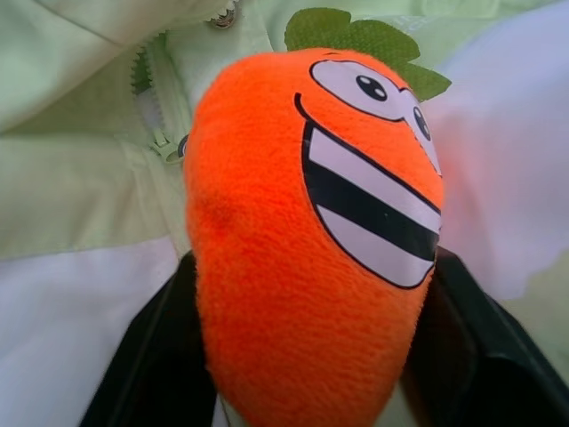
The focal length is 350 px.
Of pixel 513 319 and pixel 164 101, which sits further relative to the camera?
pixel 164 101

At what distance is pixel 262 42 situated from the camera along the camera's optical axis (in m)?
0.147

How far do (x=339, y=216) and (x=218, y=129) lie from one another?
0.097 feet

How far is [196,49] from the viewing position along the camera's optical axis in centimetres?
14.2

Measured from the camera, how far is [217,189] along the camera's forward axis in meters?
0.064

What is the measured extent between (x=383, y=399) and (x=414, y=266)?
0.079ft

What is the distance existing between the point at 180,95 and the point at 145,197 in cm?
4.5

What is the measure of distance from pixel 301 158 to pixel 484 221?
0.055m

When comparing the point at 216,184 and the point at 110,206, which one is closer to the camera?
the point at 216,184

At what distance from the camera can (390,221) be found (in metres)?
0.065

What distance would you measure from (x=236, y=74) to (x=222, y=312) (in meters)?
0.049

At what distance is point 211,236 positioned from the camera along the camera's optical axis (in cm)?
6.3

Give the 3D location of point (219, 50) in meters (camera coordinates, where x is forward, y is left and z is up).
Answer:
(0.143, 0.025, 0.066)

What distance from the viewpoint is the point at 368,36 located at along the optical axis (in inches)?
4.20

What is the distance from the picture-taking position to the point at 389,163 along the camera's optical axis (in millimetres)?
70

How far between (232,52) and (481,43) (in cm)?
9.4

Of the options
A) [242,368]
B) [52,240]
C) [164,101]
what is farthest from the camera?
[164,101]

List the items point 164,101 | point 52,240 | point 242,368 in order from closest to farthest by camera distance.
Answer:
point 242,368 < point 52,240 < point 164,101

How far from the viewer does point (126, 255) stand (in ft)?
0.350

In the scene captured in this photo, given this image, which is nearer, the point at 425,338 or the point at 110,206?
the point at 425,338

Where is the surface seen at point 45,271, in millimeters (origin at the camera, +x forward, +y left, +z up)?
(93, 63, -16)

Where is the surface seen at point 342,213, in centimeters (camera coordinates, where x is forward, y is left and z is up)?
(6.2, -1.1, 0.0)

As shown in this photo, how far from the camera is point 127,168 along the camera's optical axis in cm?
12.3
